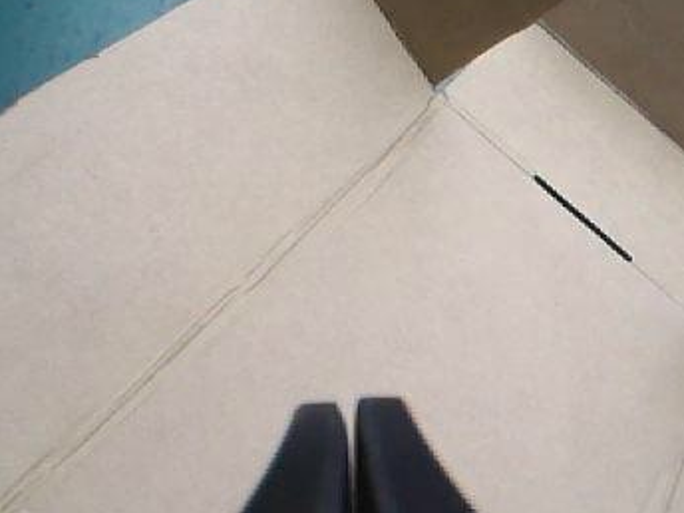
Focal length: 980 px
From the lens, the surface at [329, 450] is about 102 millimetres away.
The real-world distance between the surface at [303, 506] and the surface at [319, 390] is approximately 242 millimetres.
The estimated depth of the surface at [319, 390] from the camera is 332 millimetres.
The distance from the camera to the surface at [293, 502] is 92 millimetres.
